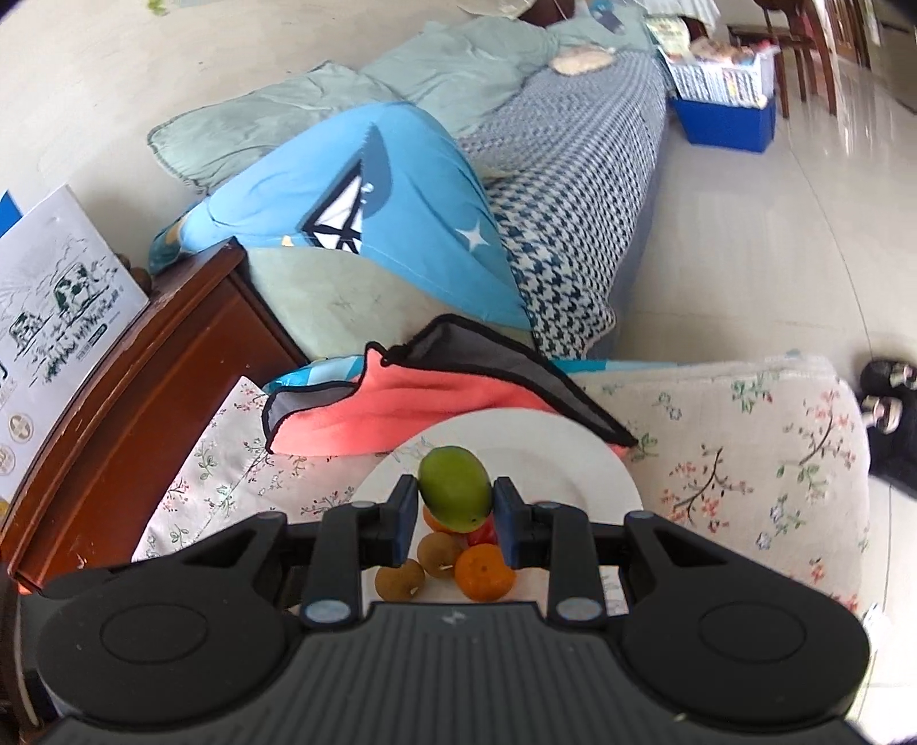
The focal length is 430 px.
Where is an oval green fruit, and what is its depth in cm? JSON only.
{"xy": [453, 479], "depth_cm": 13.7}
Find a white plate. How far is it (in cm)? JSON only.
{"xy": [552, 459], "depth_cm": 26.1}
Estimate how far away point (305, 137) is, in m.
0.30
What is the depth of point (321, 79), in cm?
79.1
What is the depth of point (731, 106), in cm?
96.3
